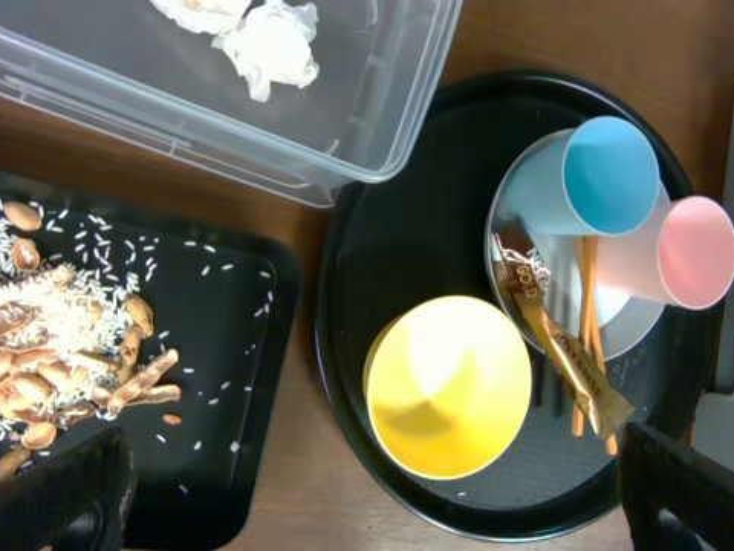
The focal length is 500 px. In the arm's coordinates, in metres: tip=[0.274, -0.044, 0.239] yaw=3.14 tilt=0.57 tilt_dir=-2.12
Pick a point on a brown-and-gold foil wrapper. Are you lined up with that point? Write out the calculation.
Brown-and-gold foil wrapper: pixel (525, 274)
Going straight down, the gripper lands at: (257, 334)
Offset right in the picture ≈ 0.193 m
Offset up in the picture ≈ 0.042 m
Picture right, in the arm's axes = (cos(yaw), sin(yaw)) = (cos(3.14), sin(3.14)) = (-1.000, 0.002)
Picture up, in the arm's axes = (-sin(yaw), cos(yaw)) = (-0.002, -1.000)
Move = offset right × picture right + offset up × picture up = 0.193 × (-1.000, 0.002) + 0.042 × (-0.002, -1.000) = (-0.193, -0.042) m
Goal = tip + move = (0.274, -0.044) + (-0.193, -0.042) = (0.081, -0.086) m
Distance to move = √((-0.193)² + (-0.042)²) = 0.198 m
Lined up (within 0.02 m)? 0.198 ≥ 0.02, so no
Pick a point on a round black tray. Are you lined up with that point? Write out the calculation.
Round black tray: pixel (402, 254)
Going straight down, the gripper lands at: (257, 334)
Offset right in the picture ≈ 0.104 m
Offset up in the picture ≈ 0.056 m
Picture right, in the arm's axes = (cos(yaw), sin(yaw)) = (cos(3.14), sin(3.14)) = (-1.000, 0.002)
Picture up, in the arm's axes = (-sin(yaw), cos(yaw)) = (-0.002, -1.000)
Move = offset right × picture right + offset up × picture up = 0.104 × (-1.000, 0.002) + 0.056 × (-0.002, -1.000) = (-0.104, -0.056) m
Goal = tip + move = (0.274, -0.044) + (-0.104, -0.056) = (0.170, -0.100) m
Distance to move = √((-0.104)² + (-0.056)²) = 0.118 m
Lined up (within 0.02 m)? 0.118 ≥ 0.02, so no
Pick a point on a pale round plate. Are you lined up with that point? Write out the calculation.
Pale round plate: pixel (627, 312)
Going straight down, the gripper lands at: (257, 334)
Offset right in the picture ≈ 0.308 m
Offset up in the picture ≈ 0.012 m
Picture right, in the arm's axes = (cos(yaw), sin(yaw)) = (cos(3.14), sin(3.14)) = (-1.000, 0.002)
Picture up, in the arm's axes = (-sin(yaw), cos(yaw)) = (-0.002, -1.000)
Move = offset right × picture right + offset up × picture up = 0.308 × (-1.000, 0.002) + 0.012 × (-0.002, -1.000) = (-0.308, -0.011) m
Goal = tip + move = (0.274, -0.044) + (-0.308, -0.011) = (-0.034, -0.055) m
Distance to move = √((-0.308)² + (-0.011)²) = 0.308 m
Lined up (within 0.02 m)? 0.308 ≥ 0.02, so no
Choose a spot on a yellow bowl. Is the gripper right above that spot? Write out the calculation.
Yellow bowl: pixel (447, 368)
Going straight down, the gripper lands at: (257, 334)
Offset right in the picture ≈ 0.139 m
Offset up in the picture ≈ -0.028 m
Picture right, in the arm's axes = (cos(yaw), sin(yaw)) = (cos(3.14), sin(3.14)) = (-1.000, 0.002)
Picture up, in the arm's axes = (-sin(yaw), cos(yaw)) = (-0.002, -1.000)
Move = offset right × picture right + offset up × picture up = 0.139 × (-1.000, 0.002) + (-0.028) × (-0.002, -1.000) = (-0.139, 0.028) m
Goal = tip + move = (0.274, -0.044) + (-0.139, 0.028) = (0.135, -0.016) m
Distance to move = √((-0.139)² + 0.028²) = 0.142 m
Lined up (within 0.02 m)? 0.142 ≥ 0.02, so no
